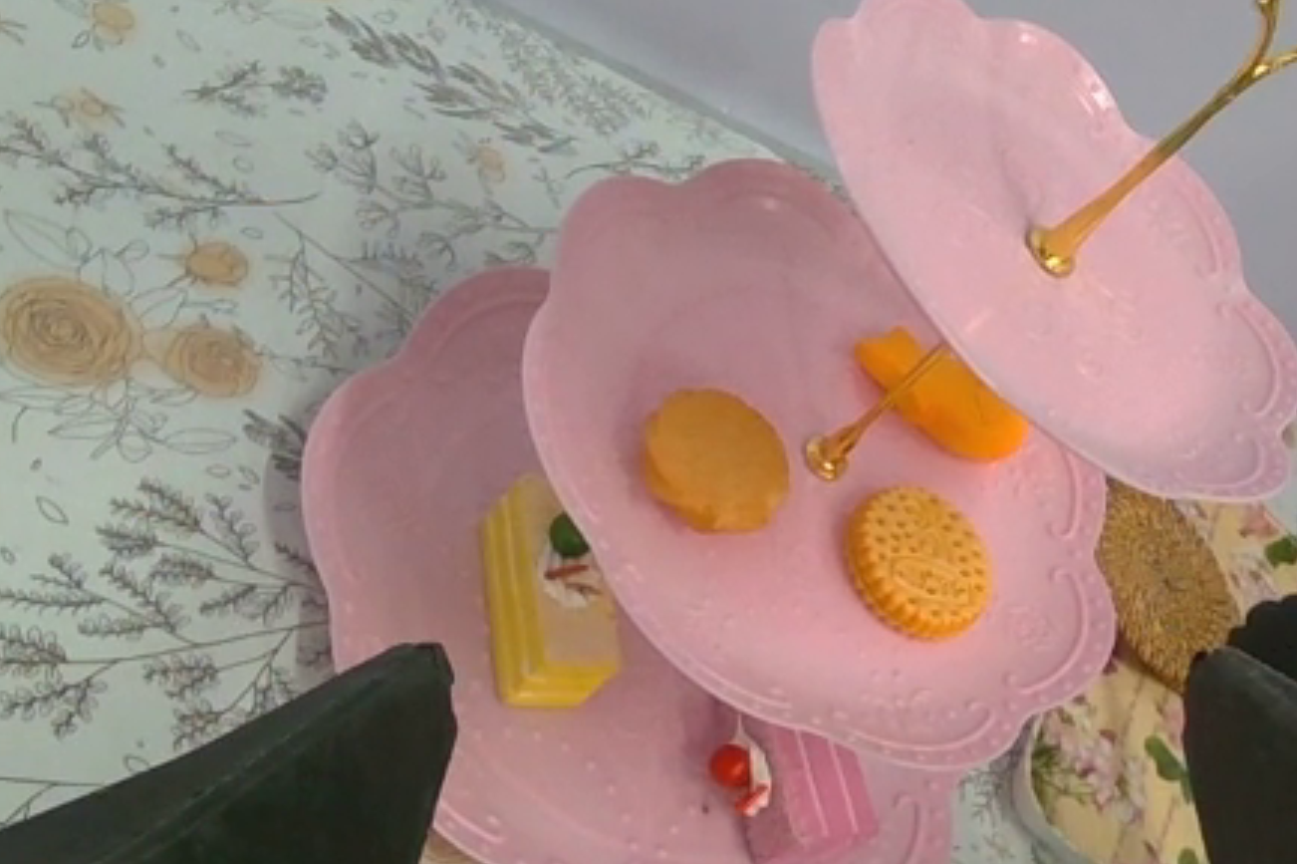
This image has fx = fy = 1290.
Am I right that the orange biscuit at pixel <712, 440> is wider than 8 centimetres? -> no
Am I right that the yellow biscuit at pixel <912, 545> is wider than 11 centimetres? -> no
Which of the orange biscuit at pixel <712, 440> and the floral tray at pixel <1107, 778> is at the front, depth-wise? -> orange biscuit
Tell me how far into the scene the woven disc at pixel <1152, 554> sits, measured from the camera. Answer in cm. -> 62.2
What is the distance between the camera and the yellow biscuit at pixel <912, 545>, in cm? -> 37.2
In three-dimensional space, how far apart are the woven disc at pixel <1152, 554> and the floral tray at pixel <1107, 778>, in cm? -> 12.6
